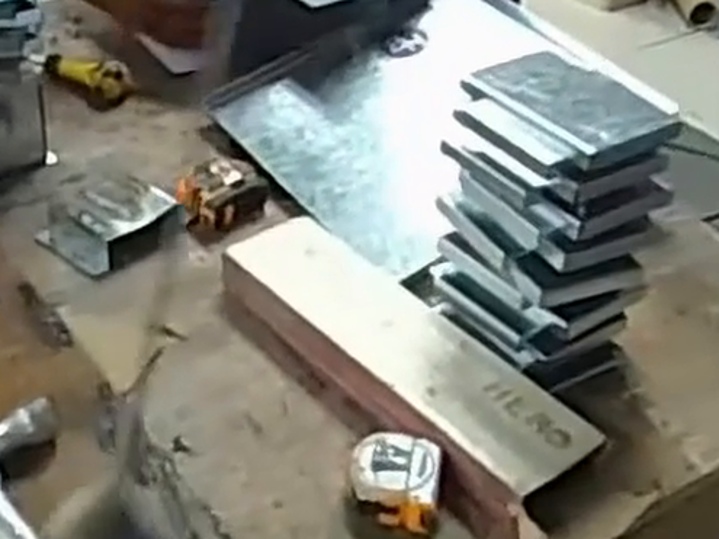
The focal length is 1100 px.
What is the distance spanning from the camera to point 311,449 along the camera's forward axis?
2.353 ft

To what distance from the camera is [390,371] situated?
2.398 feet

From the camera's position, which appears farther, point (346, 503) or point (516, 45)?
point (516, 45)

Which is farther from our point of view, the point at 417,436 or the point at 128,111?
the point at 128,111

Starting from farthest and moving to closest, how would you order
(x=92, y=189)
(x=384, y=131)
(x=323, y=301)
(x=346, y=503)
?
(x=384, y=131) > (x=92, y=189) > (x=323, y=301) > (x=346, y=503)

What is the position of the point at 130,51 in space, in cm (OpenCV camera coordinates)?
(-23.2, -22.1, 111.2)

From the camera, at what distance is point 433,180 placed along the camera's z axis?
0.958 metres

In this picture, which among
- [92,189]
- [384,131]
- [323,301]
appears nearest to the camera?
[323,301]

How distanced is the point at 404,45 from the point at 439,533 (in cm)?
55.8

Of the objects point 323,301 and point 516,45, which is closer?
point 323,301

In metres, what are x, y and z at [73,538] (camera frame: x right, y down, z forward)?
(-0.076, 0.071, 0.298)

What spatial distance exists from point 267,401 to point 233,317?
0.300 ft

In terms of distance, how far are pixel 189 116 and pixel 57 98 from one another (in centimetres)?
13.8

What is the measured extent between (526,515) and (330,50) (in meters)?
0.580

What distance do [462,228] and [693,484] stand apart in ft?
0.738

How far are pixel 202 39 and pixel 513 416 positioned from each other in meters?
0.578

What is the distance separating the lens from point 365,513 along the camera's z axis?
0.670m

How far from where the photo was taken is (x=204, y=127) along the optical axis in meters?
1.024

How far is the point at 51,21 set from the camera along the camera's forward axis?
1.189 m

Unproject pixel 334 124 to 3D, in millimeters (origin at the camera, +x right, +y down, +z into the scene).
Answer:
(-23, -137, 1030)

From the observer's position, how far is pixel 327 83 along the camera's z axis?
1089 millimetres

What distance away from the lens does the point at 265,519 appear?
658mm

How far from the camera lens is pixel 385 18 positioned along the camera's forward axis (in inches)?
43.84
